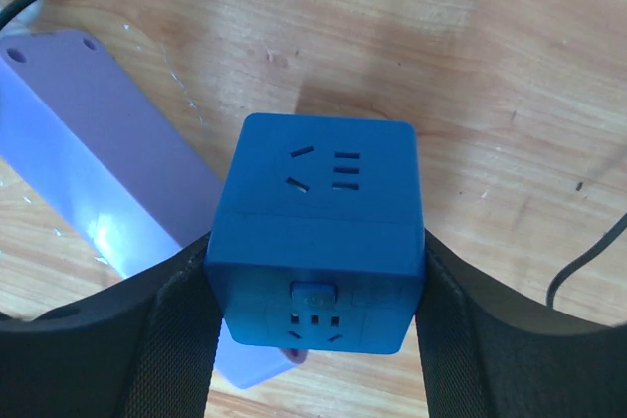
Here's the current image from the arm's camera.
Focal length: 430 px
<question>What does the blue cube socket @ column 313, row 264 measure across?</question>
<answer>I'd say 5.7 centimetres.</answer>
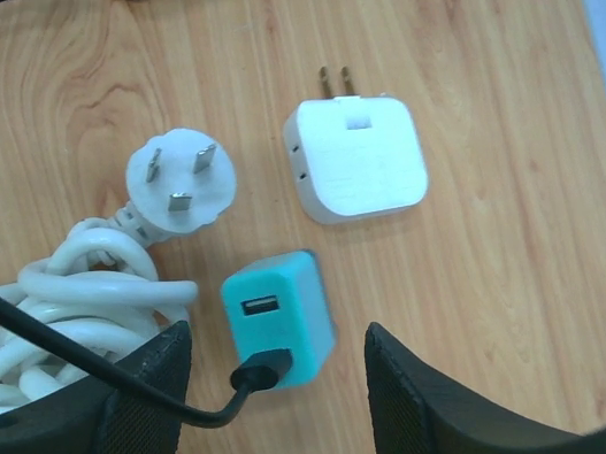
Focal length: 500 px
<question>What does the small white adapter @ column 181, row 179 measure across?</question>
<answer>I'd say 4.3 centimetres.</answer>
